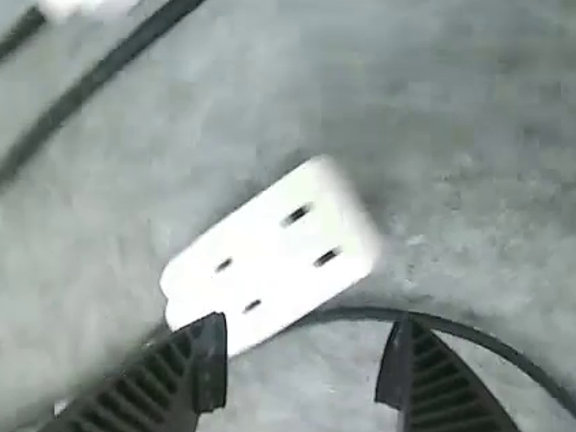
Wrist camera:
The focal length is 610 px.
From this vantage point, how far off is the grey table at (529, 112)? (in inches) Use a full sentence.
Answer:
The estimated depth of the grey table at (529, 112) from the camera is 6.2 in.
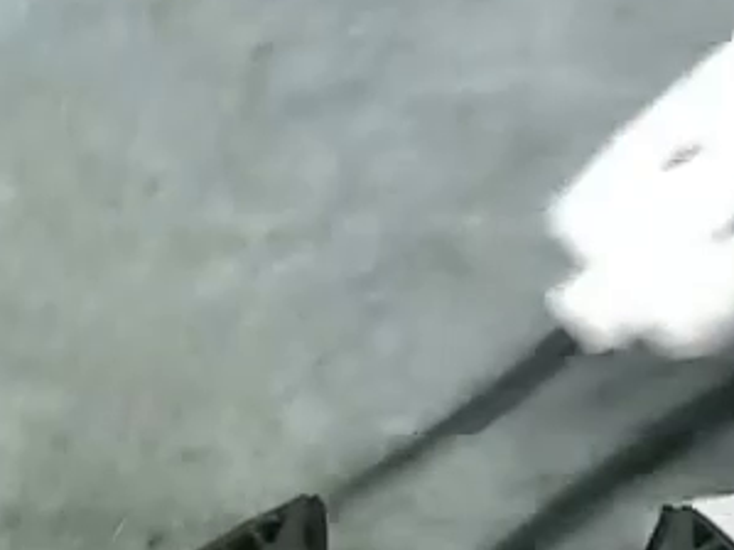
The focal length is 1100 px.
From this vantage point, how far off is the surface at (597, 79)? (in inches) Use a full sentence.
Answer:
The estimated depth of the surface at (597, 79) from the camera is 7.0 in.
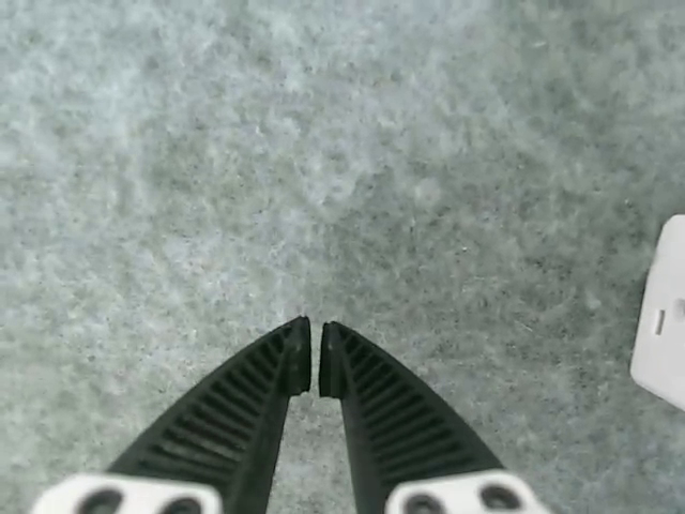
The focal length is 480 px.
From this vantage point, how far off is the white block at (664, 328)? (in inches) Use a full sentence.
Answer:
The estimated depth of the white block at (664, 328) from the camera is 5.1 in.
